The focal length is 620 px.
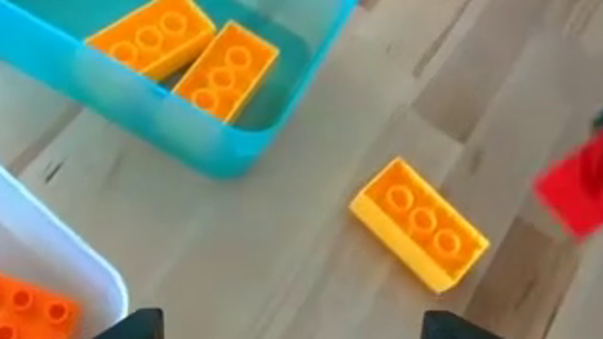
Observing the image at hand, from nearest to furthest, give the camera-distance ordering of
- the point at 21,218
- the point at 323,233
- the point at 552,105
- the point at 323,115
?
the point at 21,218 → the point at 323,233 → the point at 323,115 → the point at 552,105

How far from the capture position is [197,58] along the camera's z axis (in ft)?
1.11

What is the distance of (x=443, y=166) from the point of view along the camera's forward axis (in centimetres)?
35.8

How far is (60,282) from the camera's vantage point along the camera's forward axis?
0.28m

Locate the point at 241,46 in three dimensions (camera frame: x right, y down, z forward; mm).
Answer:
(-33, -65, 339)

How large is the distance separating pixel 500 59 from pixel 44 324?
0.31 metres

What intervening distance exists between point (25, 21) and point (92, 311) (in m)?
0.13

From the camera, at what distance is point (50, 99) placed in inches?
12.49

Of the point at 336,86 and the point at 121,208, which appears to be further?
the point at 336,86

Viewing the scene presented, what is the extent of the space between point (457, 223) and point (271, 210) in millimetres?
94

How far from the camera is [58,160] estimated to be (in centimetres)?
30.4

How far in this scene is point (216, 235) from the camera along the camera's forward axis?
0.31 m

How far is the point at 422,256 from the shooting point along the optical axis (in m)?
0.31

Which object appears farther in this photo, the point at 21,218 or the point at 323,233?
the point at 323,233

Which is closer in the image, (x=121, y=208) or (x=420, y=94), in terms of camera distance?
(x=121, y=208)

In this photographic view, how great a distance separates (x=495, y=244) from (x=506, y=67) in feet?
0.39

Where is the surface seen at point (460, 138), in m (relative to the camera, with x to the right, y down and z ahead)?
(0.091, -0.017, 0.369)

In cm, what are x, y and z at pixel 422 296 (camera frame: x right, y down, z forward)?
(6.2, 6.6, 32.0)

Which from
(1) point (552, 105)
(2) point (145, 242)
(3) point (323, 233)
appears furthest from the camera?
(1) point (552, 105)

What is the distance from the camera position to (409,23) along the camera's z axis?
0.40 meters

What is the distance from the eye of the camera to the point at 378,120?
0.36 metres

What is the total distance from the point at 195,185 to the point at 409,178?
0.11m

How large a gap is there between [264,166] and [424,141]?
0.10 m
